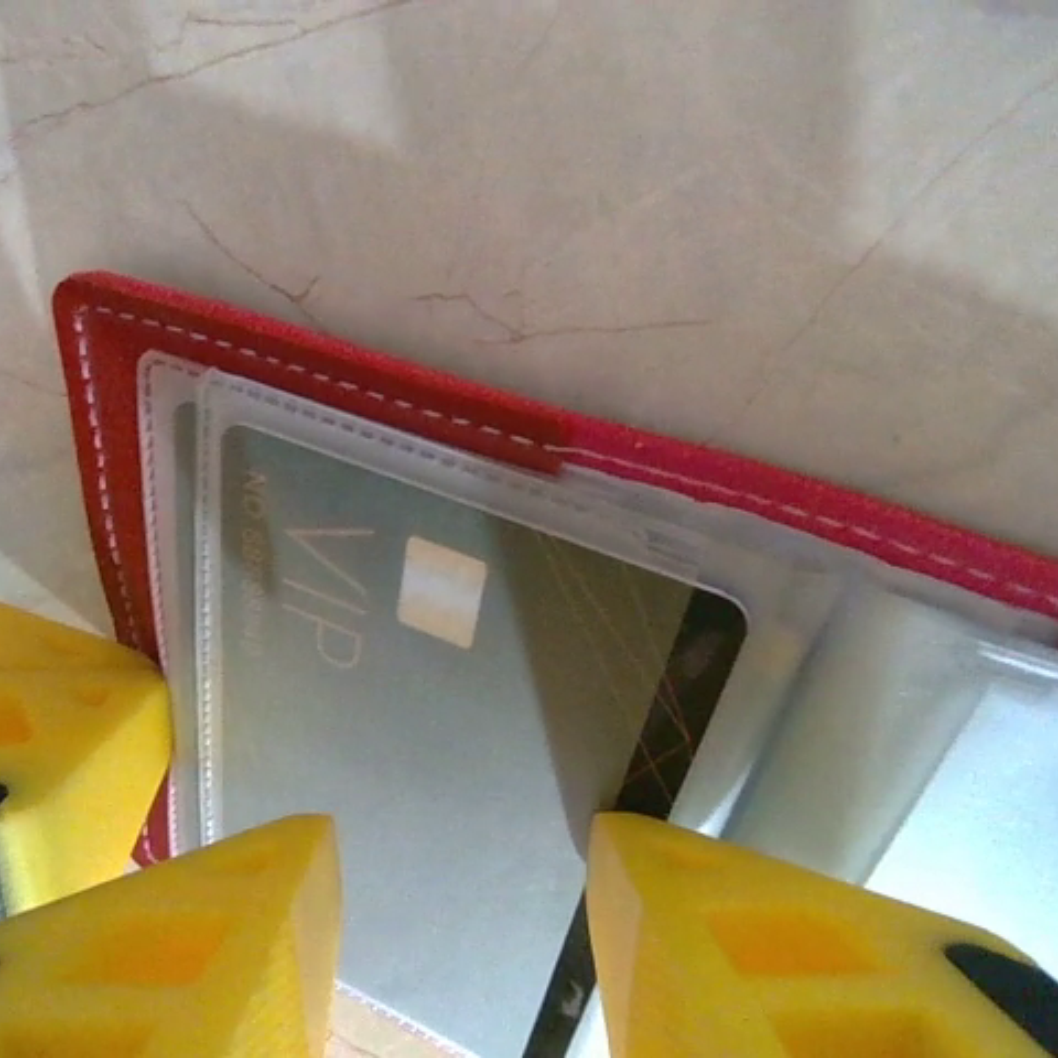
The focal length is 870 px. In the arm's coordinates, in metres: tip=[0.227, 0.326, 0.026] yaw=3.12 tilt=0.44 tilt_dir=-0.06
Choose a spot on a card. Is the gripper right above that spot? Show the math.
Card: at (417, 706)
Spot straight below the gripper: (491, 809)
Error right in the picture ≈ -0.008 m
Error up in the picture ≈ 0.012 m
Picture right, in the arm's axes = (cos(yaw), sin(yaw)) = (cos(3.12), sin(3.12)) = (-1.000, 0.022)
Picture up, in the arm's axes = (-sin(yaw), cos(yaw)) = (-0.022, -1.000)
Move = error right × picture right + error up × picture up = -0.008 × (-1.000, 0.022) + 0.012 × (-0.022, -1.000) = (0.008, -0.012) m
New position = tip + move = (0.227, 0.326) + (0.008, -0.012) = (0.235, 0.314) m
Distance to move = √(0.008² + (-0.012)²) = 0.014 m
Lined up (within 0.02 m)? 0.014 < 0.02, so yes
